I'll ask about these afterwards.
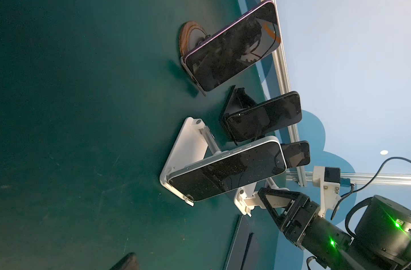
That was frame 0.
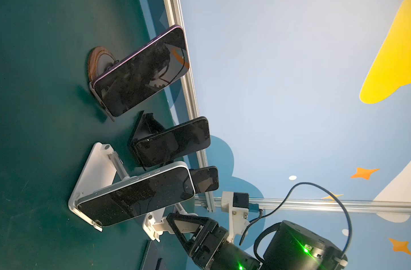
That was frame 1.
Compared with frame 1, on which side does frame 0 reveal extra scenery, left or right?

Left

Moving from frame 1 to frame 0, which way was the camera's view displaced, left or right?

Left

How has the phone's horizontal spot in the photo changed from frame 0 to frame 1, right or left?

Left

